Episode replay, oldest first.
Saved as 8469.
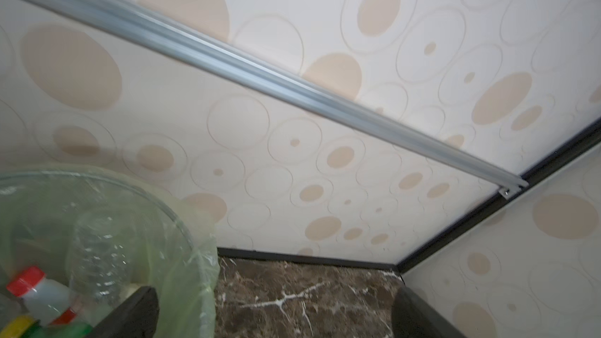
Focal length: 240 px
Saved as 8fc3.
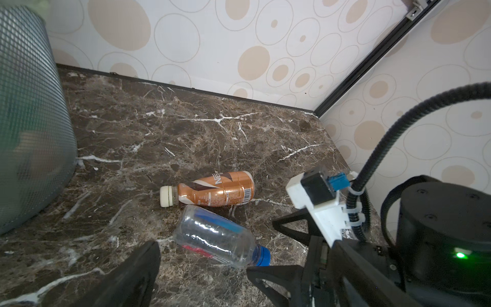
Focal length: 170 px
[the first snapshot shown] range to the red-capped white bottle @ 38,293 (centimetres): 28.8
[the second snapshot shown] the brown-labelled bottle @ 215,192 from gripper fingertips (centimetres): 20.7
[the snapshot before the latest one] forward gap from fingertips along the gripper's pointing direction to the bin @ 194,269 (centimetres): 11.2
